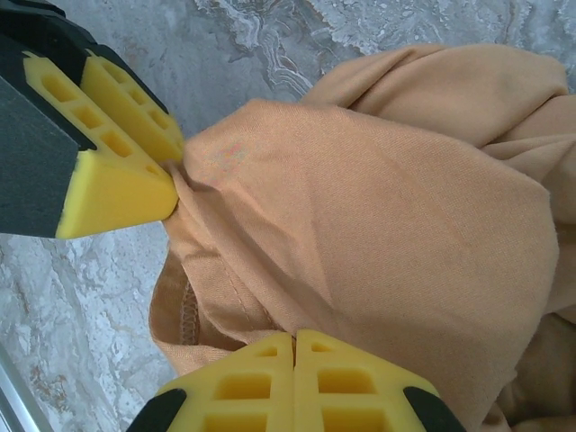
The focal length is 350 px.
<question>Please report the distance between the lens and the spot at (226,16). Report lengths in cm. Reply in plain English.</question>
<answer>It's about 24.7 centimeters away.</answer>
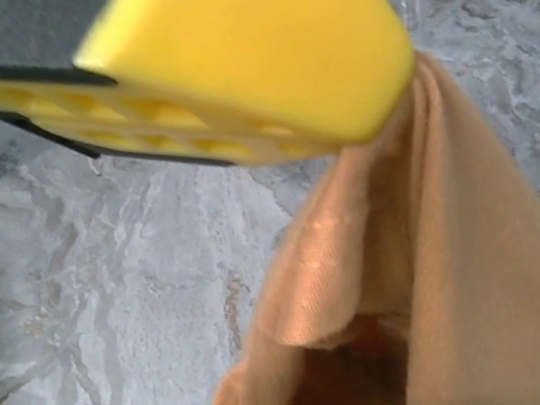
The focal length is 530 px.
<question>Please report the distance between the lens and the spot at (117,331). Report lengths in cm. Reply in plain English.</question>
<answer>It's about 40.2 centimeters away.</answer>
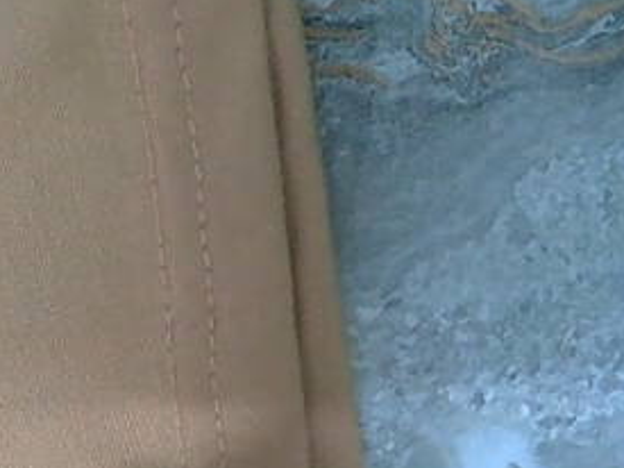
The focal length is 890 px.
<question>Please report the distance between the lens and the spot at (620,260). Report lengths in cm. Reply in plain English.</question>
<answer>It's about 12.2 centimeters away.</answer>
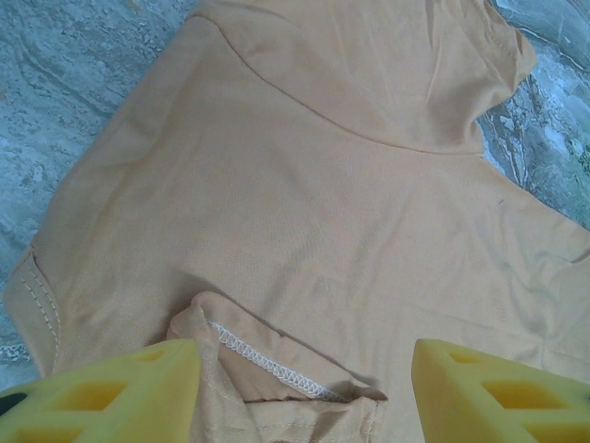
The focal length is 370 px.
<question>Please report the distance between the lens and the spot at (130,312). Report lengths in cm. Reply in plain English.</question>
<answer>It's about 14.6 centimeters away.</answer>
